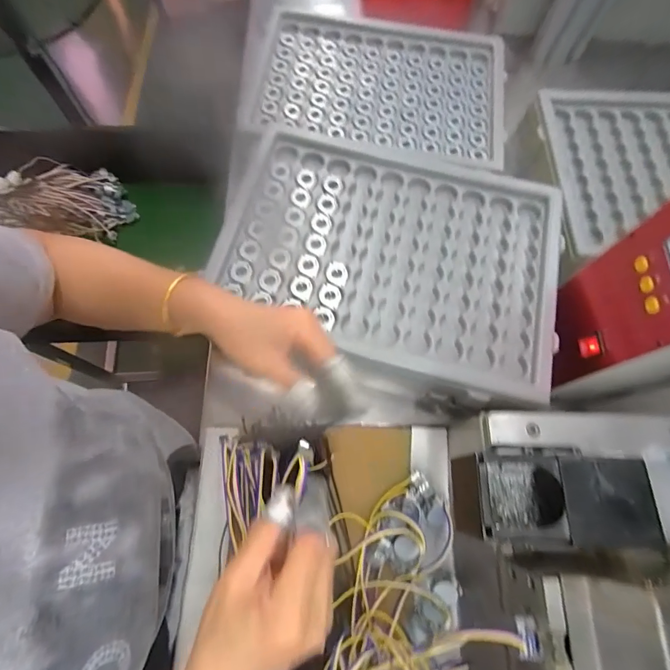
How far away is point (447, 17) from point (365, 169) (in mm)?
661

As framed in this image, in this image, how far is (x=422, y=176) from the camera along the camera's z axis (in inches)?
19.58

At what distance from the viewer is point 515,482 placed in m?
0.296

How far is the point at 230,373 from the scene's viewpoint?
62.1 centimetres

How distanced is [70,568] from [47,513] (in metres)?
0.032

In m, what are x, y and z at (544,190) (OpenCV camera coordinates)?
(0.268, -0.185, 0.482)

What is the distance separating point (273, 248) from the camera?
44.6cm

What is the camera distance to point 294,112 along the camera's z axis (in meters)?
0.580

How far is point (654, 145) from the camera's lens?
572 millimetres

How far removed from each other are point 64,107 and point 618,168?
4.133ft

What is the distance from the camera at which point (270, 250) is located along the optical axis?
1.459 feet

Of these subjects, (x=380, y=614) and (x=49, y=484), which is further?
(x=380, y=614)

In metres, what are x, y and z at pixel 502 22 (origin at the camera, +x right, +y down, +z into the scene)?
(0.343, -0.641, 0.772)

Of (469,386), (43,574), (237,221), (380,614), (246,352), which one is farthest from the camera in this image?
(237,221)

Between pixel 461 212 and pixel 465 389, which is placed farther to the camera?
pixel 461 212

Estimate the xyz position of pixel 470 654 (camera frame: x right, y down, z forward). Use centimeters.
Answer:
(12.3, 29.0, 34.2)

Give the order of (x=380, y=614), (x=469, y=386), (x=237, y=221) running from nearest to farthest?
(x=380, y=614)
(x=469, y=386)
(x=237, y=221)

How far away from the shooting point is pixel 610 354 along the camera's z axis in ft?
1.210

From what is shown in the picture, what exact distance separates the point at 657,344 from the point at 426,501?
25.1 centimetres

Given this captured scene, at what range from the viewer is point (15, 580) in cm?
17.9

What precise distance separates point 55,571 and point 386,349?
30.8 centimetres

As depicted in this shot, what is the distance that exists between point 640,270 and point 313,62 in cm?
56.9

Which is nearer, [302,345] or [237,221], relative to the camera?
[302,345]
